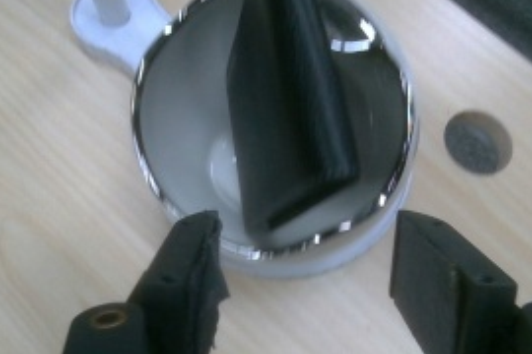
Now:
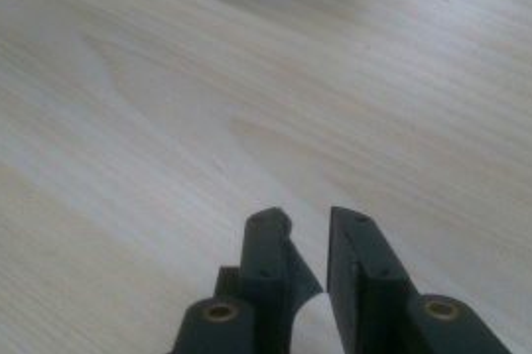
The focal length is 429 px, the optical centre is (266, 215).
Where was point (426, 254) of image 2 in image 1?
out of view
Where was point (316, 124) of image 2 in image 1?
out of view
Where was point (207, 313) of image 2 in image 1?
on the gripper
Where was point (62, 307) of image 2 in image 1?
out of view
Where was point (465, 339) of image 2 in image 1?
on the gripper
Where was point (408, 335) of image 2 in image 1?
on the gripper
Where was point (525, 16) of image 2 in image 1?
out of view
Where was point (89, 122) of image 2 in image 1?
out of view
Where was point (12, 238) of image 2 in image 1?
out of view
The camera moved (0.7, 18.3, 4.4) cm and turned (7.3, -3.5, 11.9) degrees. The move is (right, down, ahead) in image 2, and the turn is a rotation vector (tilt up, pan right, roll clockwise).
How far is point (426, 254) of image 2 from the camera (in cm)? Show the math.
Same point in image 1: out of view, so can't triangulate
Depth by eye ≈ 14.9 cm
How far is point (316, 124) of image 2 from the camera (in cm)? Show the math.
Same point in image 1: out of view, so can't triangulate
Depth by eye ≈ 17.2 cm
